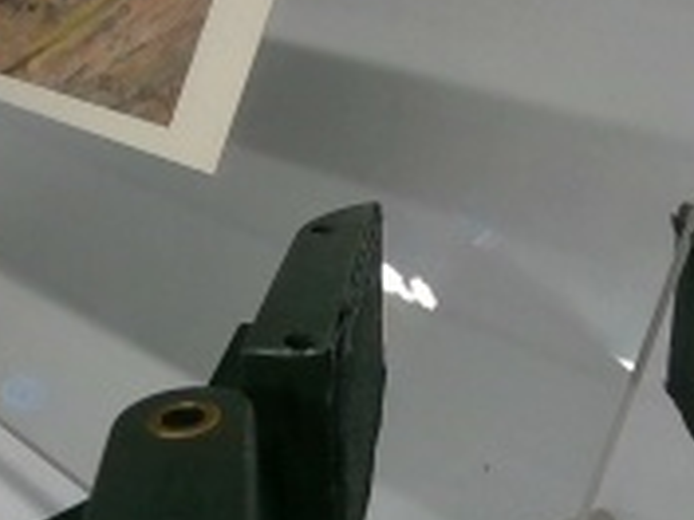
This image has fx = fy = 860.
1. Looking at this photo, what's the depth of point (660, 443)? No need to be exact. Tell me briefly.
Roughly 16 cm from the viewpoint.
2. am i right that point (191, 427) is further from camera than point (471, 486)
Return a boolean.
false
3. Tell me the distance between point (167, 478) and point (526, 462). No need to be exact. Tell me briefly.
Close to 11 cm.
4. By what amount is point (526, 462) deeper than point (139, 514)? No need to be exact. Answer in a sentence.
I'd say 10 cm.
5. what is distance between point (471, 486) and point (270, 427)
No need to be exact. Tell me briefly.
Roughly 10 cm.
6. does the camera sit more than 10 cm from point (167, 478)
Return a boolean.
false
7. What's the camera's distance to point (270, 427)? No need to be exact. Tell me briefly.
Somewhere near 8 cm.
